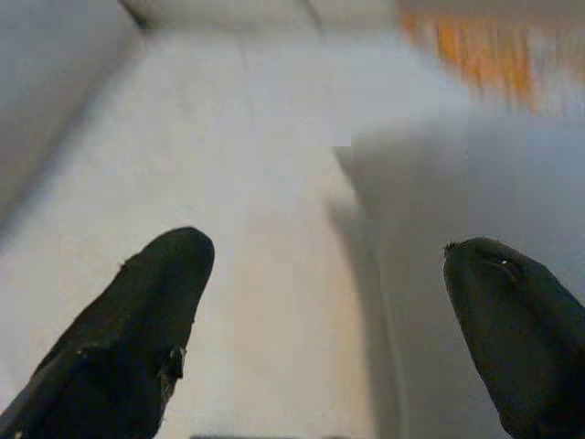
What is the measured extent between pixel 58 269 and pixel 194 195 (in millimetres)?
152

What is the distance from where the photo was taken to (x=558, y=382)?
0.202ft

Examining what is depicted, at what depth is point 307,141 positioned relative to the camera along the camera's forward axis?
53.9 centimetres

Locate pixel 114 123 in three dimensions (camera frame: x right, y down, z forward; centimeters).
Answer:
(-25.9, -13.7, 53.0)

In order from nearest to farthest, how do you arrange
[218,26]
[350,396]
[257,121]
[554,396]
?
[554,396] → [350,396] → [257,121] → [218,26]

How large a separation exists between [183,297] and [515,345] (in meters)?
0.068

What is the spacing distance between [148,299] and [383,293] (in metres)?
0.289

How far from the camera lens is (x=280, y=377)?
0.874 feet

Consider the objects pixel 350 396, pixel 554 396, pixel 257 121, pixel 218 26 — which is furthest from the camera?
pixel 218 26

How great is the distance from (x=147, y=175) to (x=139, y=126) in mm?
130

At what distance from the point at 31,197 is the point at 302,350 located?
0.322 m

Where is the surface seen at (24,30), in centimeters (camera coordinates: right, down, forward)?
(-29.3, -20.4, 40.1)

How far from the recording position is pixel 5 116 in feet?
1.156

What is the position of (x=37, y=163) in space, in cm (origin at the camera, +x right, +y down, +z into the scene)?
(-27.3, -6.0, 39.1)

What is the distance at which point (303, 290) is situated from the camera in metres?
0.330

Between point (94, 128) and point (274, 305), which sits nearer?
point (274, 305)

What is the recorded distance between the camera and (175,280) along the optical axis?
7.9cm

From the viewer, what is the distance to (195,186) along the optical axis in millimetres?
433

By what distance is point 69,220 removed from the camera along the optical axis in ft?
1.199

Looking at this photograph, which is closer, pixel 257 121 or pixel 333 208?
pixel 333 208

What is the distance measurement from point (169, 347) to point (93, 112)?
1.863ft

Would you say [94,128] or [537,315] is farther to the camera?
[94,128]

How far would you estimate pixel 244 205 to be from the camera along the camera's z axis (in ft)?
1.362
